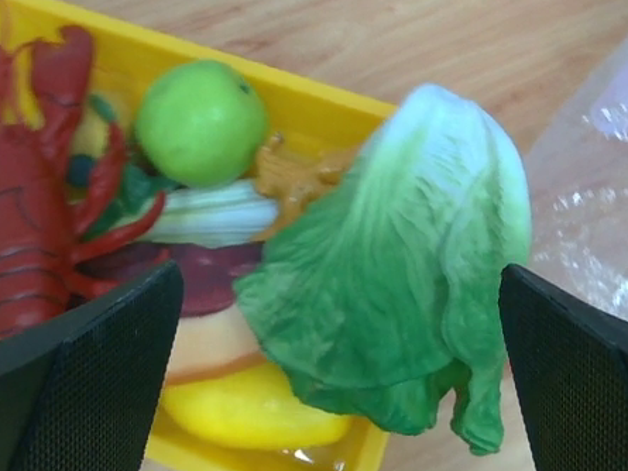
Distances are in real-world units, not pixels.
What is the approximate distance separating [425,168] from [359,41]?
0.736 feet

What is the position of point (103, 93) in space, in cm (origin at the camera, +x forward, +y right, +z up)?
(38.3, -14.5, 9.8)

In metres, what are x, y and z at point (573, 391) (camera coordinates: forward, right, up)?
(0.105, 0.050, -0.030)

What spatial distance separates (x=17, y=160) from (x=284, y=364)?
19.2 cm

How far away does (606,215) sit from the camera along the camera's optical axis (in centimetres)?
38.3

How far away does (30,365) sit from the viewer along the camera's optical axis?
0.079 m

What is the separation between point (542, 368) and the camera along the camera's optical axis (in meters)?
0.117

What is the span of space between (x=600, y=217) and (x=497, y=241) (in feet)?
0.621

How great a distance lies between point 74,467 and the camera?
91 mm

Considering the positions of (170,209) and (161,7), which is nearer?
(170,209)

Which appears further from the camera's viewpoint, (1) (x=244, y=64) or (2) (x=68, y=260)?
(1) (x=244, y=64)

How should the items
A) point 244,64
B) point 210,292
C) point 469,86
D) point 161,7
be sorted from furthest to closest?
point 161,7 > point 469,86 > point 244,64 > point 210,292

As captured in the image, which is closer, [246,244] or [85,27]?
[246,244]

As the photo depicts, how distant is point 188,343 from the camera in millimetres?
297

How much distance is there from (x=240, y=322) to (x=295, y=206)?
0.251 ft

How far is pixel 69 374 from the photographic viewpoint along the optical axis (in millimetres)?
89

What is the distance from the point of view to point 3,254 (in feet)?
0.931

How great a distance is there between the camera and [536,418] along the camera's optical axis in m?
0.120

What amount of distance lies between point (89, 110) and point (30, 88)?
0.038 metres

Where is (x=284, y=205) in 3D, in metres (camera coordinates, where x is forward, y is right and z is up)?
(0.333, -0.018, 0.019)

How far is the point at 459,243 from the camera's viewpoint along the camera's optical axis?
0.755ft

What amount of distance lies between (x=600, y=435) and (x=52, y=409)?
91mm

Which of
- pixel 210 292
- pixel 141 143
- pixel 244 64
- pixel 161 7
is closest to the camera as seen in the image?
pixel 210 292
